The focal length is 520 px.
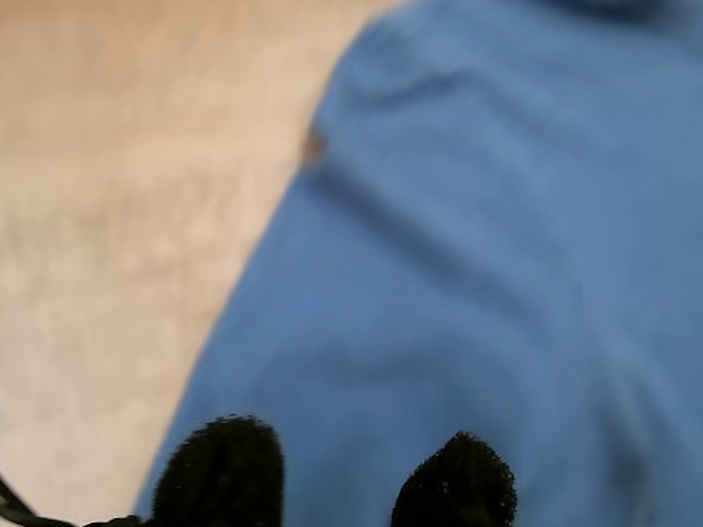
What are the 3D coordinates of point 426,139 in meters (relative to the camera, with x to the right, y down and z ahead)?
(0.032, -0.054, 0.221)

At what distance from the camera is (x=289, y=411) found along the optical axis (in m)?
0.183

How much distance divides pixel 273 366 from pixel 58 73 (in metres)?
0.138

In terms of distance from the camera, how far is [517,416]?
190 millimetres

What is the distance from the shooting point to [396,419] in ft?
0.614

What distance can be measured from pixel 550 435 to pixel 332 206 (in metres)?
0.122

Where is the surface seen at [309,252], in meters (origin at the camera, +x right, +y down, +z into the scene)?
(-0.017, -0.004, 0.201)

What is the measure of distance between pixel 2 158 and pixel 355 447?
0.534ft

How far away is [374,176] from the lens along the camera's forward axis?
8.35 inches

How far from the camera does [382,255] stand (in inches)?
8.03

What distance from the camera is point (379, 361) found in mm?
193

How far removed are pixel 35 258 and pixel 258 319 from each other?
78 millimetres

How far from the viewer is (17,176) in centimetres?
19.4

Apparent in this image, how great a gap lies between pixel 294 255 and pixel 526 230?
9.7cm

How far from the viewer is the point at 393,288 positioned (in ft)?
0.662

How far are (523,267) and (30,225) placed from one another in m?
0.184

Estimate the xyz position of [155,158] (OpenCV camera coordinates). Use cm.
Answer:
(-7.4, -4.0, 20.3)

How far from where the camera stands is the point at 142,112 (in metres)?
0.207
